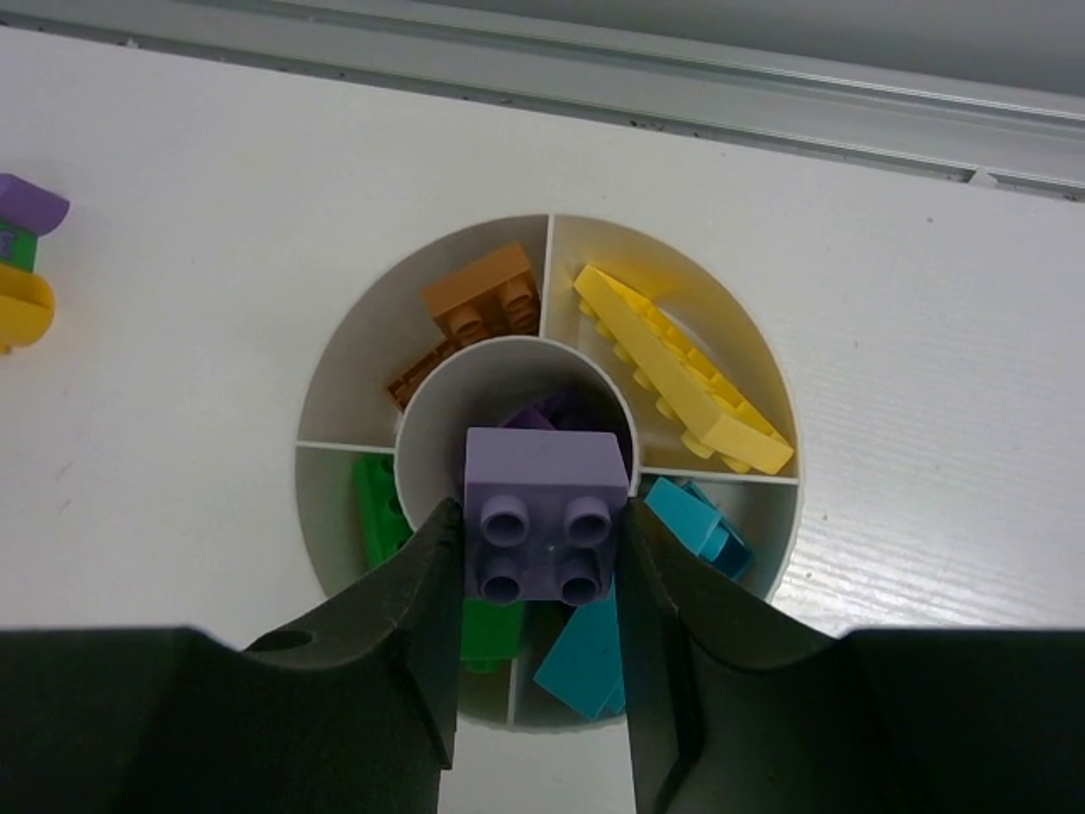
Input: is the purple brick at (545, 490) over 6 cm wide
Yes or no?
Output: No
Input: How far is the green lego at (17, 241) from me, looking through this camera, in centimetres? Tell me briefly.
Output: Looks like 32.5 cm.
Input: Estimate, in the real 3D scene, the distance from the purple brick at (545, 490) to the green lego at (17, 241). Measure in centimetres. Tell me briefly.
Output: 34.1 cm or so.
